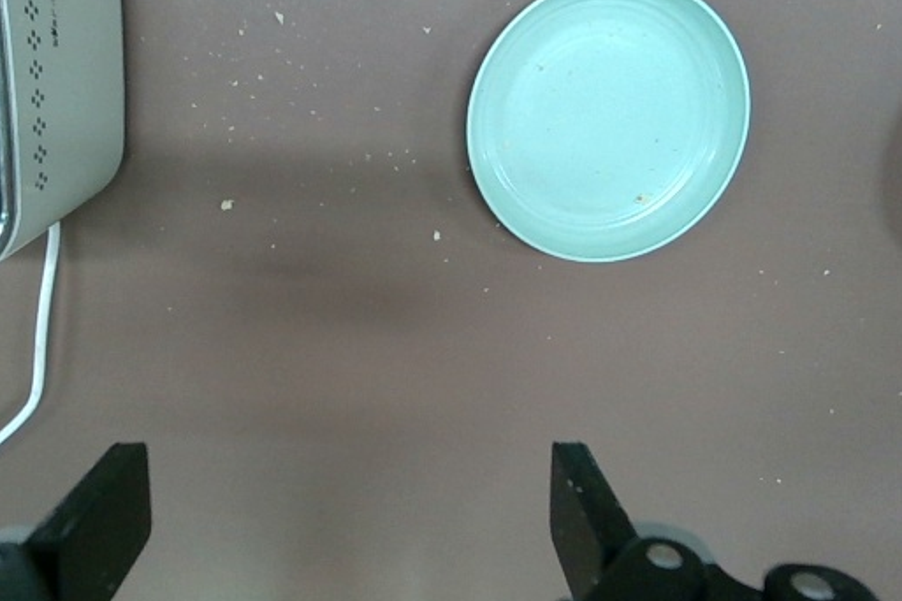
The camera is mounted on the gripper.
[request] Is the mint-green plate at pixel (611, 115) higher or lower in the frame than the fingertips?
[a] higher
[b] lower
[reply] a
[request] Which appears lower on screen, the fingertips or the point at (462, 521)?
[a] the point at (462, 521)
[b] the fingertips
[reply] a
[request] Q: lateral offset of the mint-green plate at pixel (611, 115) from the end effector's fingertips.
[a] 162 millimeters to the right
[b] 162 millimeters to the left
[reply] a
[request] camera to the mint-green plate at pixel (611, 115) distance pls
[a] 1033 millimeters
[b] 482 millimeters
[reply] b
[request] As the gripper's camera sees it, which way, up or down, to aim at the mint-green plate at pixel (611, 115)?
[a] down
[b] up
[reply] b
